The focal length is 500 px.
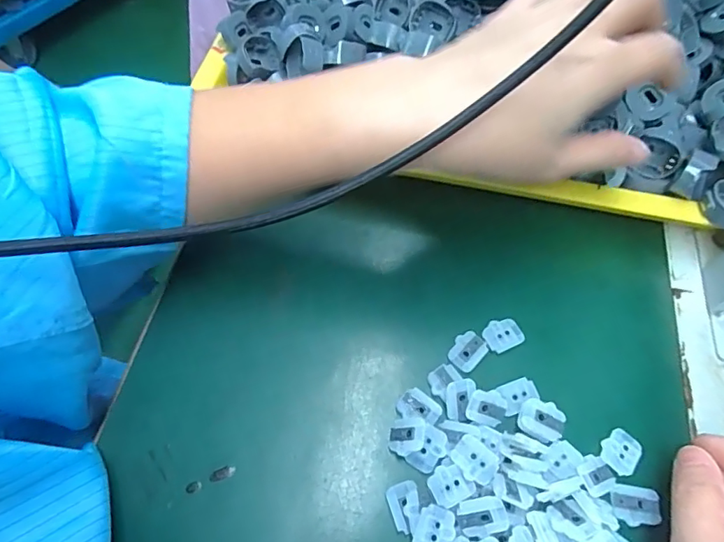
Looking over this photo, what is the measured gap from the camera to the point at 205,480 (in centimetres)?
24.3

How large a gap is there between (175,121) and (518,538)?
0.237 m

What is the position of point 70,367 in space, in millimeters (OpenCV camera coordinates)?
(-123, 41, 211)

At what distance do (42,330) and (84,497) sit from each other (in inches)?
2.89

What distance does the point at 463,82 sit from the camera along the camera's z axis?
0.703 feet

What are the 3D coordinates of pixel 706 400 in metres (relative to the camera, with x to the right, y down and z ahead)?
(0.183, 0.069, 0.266)

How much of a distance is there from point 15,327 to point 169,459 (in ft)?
0.328

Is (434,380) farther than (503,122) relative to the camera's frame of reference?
Yes

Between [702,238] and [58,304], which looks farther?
[702,238]

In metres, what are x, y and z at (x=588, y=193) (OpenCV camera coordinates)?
(0.132, -0.046, 0.293)

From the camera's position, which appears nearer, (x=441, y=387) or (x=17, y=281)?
(x=17, y=281)

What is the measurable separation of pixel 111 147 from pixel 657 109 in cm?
31.0

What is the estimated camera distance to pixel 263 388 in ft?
0.906

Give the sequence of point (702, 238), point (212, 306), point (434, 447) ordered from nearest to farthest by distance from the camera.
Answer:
point (434, 447)
point (212, 306)
point (702, 238)

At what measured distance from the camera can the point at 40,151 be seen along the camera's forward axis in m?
0.207

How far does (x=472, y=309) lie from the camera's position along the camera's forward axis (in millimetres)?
323

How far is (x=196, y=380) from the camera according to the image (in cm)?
27.0

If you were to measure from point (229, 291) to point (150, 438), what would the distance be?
0.287 ft

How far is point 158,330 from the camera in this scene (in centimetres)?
27.5

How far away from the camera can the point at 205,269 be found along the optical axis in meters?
0.295

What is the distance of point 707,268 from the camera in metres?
0.304

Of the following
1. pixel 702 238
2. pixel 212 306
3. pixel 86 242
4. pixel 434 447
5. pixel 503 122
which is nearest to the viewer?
pixel 86 242

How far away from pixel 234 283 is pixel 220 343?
0.119 ft
